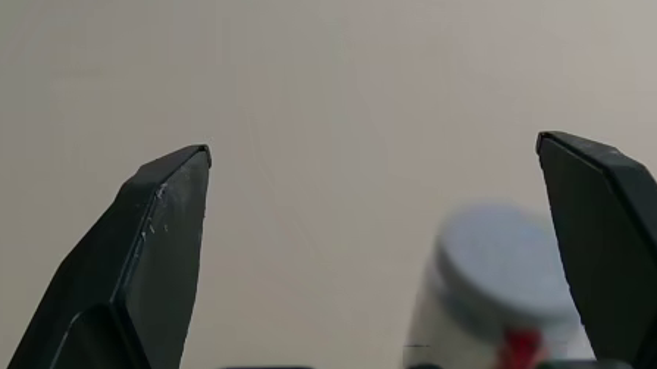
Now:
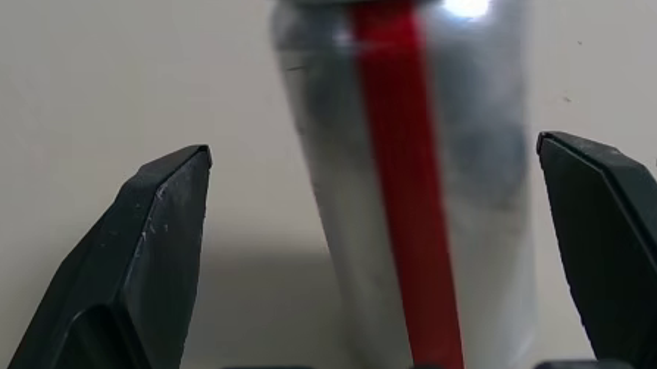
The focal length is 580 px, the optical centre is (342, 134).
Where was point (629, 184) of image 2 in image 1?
on the gripper
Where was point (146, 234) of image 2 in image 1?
on the gripper
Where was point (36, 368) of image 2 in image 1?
on the gripper
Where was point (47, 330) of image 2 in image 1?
on the gripper
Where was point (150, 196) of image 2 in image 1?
on the gripper
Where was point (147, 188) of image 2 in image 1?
on the gripper
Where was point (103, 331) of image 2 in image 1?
on the gripper
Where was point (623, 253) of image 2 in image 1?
on the gripper
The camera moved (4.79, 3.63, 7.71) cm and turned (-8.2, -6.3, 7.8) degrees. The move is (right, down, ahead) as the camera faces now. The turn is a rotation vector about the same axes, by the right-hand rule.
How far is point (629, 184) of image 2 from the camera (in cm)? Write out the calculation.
Same point in image 1: it moves with the camera, so can't triangulate
Estimated depth ≈ 9.5 cm
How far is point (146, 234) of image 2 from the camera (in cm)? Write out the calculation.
Same point in image 1: it moves with the camera, so can't triangulate
Estimated depth ≈ 8.9 cm
